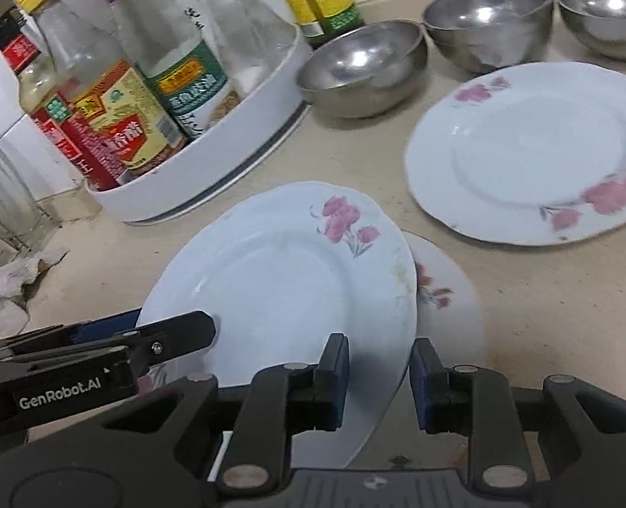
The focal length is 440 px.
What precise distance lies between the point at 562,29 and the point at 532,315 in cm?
30.5

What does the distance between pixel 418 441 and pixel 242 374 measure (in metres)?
0.077

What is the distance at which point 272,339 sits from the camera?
183 mm

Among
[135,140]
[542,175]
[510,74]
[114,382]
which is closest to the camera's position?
[114,382]

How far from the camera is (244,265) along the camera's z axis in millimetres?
214

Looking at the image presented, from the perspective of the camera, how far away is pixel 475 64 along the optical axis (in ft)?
0.989

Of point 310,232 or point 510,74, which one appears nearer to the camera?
point 310,232

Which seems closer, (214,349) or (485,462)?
(485,462)

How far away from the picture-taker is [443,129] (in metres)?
0.282

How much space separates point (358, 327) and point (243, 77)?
339mm

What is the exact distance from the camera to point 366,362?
146 mm

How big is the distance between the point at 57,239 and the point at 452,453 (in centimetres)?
59.8

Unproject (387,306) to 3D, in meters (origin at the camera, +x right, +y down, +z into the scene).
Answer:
(0.026, 0.018, 0.150)

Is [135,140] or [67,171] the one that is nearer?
[135,140]

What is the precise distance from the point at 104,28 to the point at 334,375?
1.203 ft

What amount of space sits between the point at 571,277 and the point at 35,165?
0.627m

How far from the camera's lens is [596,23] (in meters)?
0.232

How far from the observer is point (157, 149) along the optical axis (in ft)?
1.194

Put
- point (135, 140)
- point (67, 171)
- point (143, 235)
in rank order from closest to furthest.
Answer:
point (135, 140), point (143, 235), point (67, 171)

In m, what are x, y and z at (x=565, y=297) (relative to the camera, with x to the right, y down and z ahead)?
(0.118, 0.021, 0.183)

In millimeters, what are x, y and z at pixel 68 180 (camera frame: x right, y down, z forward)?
(-331, -95, 520)

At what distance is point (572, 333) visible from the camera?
170 mm

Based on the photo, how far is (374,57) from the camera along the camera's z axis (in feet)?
1.182
